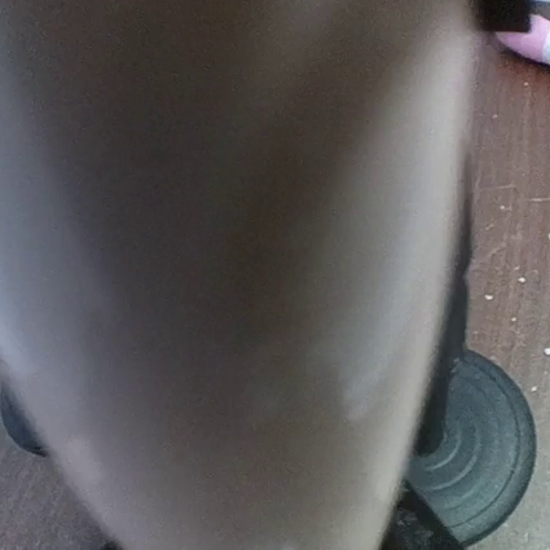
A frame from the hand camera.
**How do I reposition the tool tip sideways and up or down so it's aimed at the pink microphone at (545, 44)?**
Right 238 millimeters and up 140 millimeters

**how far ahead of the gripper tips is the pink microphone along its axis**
306 millimeters

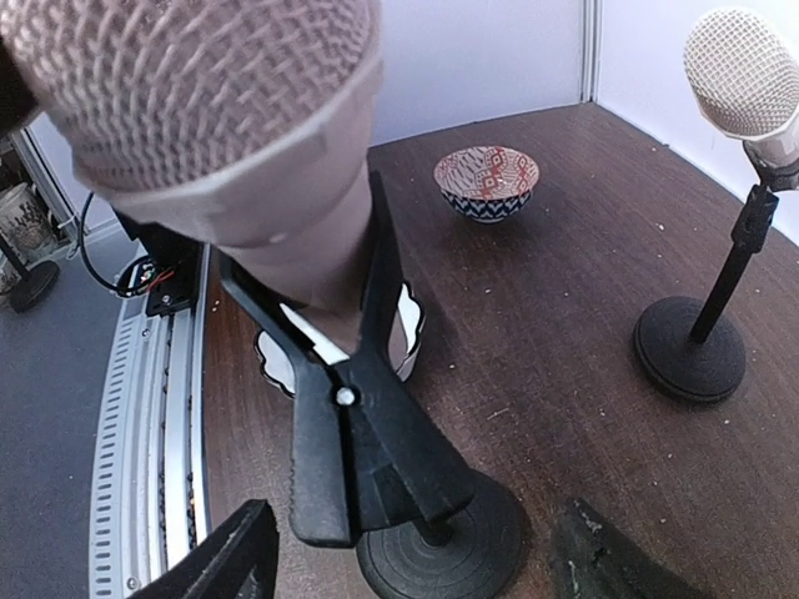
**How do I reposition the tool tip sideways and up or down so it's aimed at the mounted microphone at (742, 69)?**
Right 109 millimeters and up 118 millimeters

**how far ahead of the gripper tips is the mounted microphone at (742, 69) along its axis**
55 millimeters

